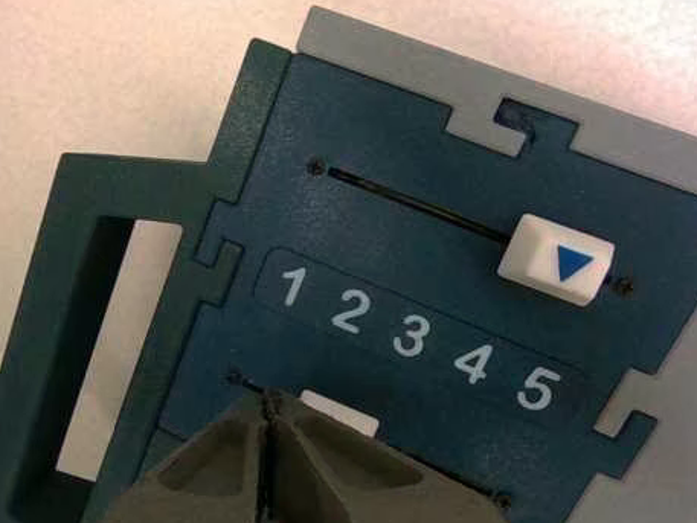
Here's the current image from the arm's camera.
- Is it more than 0.1 metres from the camera to pixel (584, 127)? (yes/no)
- yes
- hey which is further back, pixel (472, 349) or pixel (385, 517)
- pixel (472, 349)
- What's the length of the vector from pixel (443, 343) to pixel (584, 127) (meters)?
- roughly 0.054 metres
- Check whether pixel (560, 412) lies at a greater depth than pixel (276, 407). (yes/no)
- yes
- How distant is pixel (679, 334) from pixel (276, 407) (meters)?
- roughly 0.088 metres
- How far apart are pixel (560, 412) and pixel (385, 517) in real space, point to point (meters)?
- roughly 0.085 metres
- How far back from the lens is pixel (679, 334) (meters)?
- roughly 0.152 metres
